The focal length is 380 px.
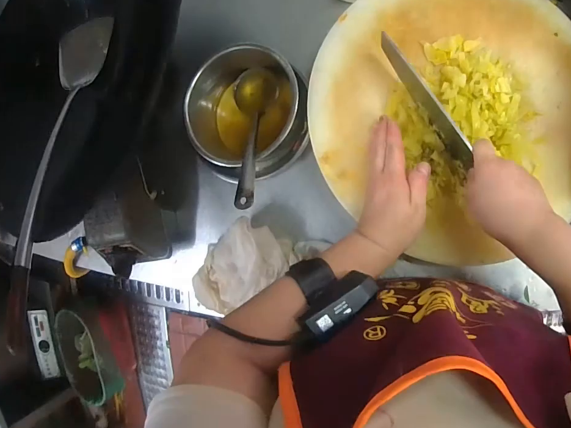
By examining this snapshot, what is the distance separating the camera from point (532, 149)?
0.373m

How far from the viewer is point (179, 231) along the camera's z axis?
1.921ft

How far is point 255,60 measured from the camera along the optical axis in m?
0.506

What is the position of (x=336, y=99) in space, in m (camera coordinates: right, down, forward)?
(0.057, -0.136, 0.429)

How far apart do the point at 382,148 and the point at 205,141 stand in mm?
255

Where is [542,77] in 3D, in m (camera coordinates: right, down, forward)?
(0.308, -0.171, 0.360)

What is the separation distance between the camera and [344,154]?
43.1cm

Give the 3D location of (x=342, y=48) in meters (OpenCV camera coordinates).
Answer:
(0.061, -0.202, 0.423)

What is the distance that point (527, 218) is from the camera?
10.45 inches

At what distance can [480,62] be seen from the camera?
1.187 ft

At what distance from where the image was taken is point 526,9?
0.349 meters

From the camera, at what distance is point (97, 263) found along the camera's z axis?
63.9cm

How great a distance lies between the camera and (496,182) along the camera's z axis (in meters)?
0.292
